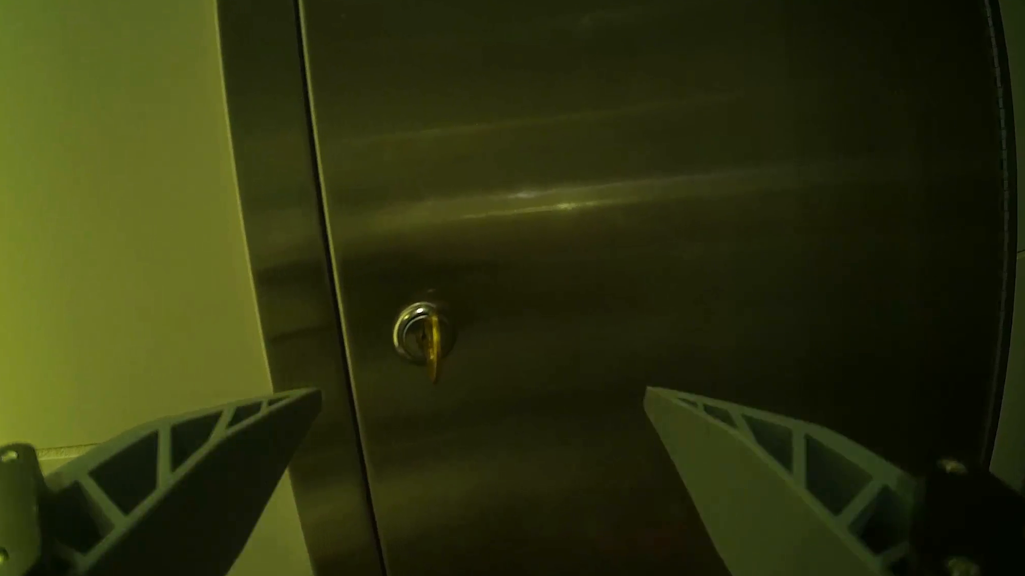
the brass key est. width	2.1 centimeters
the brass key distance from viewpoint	17.1 centimeters
